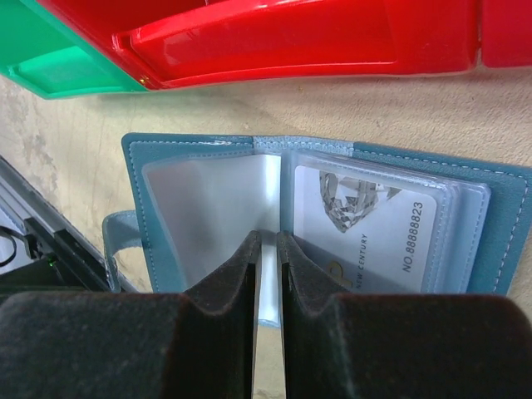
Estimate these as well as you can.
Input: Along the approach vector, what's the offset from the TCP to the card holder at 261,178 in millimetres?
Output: 18 millimetres
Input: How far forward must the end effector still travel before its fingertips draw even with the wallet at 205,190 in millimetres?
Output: 15 millimetres
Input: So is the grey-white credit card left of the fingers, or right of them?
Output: right
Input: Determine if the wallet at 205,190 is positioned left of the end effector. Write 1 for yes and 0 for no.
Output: 1
